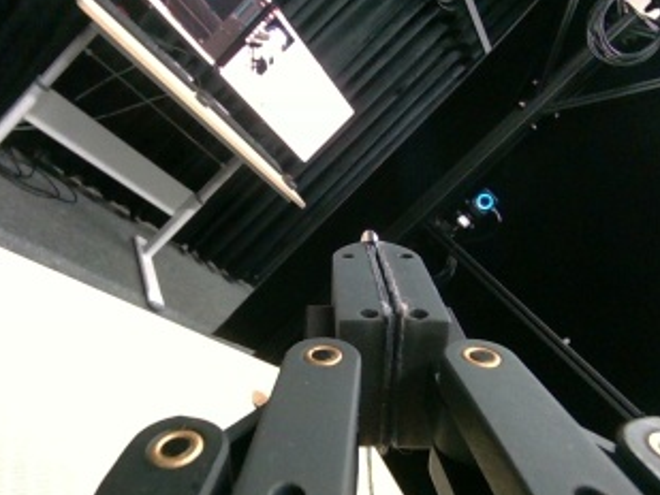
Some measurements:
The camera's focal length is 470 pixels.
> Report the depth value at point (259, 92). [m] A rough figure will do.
1.97
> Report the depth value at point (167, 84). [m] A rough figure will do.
1.41
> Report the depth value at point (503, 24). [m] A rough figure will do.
2.65
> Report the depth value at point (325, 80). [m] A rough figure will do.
2.07
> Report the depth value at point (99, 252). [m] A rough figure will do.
1.91
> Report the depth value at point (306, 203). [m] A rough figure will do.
2.75
